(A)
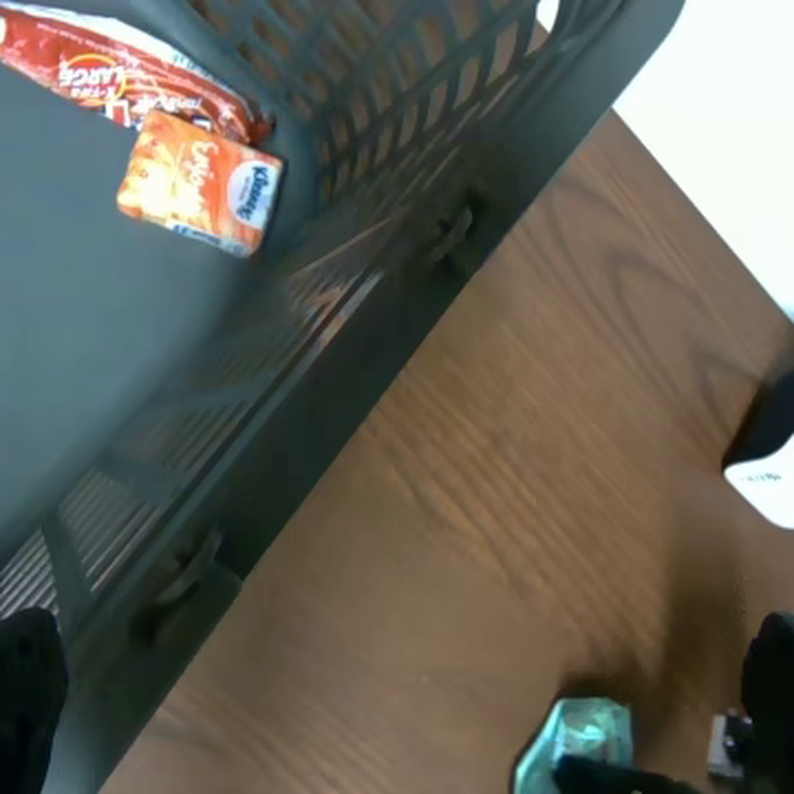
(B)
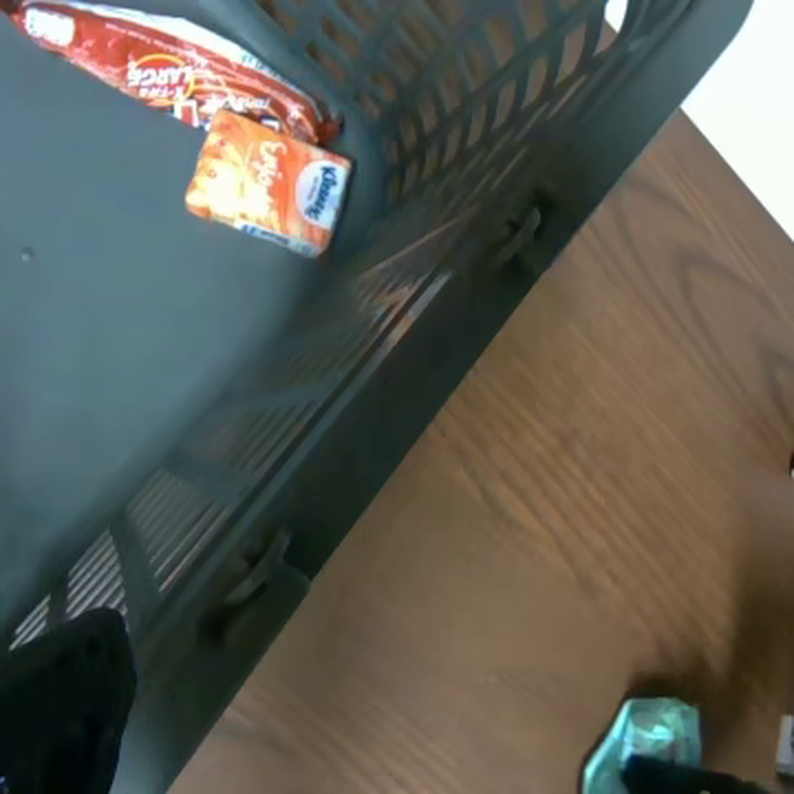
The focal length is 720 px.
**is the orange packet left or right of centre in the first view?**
left

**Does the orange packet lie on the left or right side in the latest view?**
left

